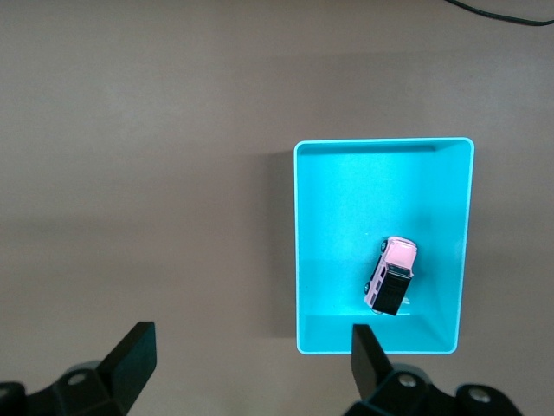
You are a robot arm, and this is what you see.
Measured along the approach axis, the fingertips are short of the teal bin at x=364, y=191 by 41 cm.
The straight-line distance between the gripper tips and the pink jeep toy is 43 cm.
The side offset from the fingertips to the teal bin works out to 16 cm to the right.
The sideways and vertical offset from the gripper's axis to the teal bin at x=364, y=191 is 16 cm to the right and 4 cm up.
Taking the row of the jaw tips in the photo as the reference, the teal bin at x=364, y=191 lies above it.
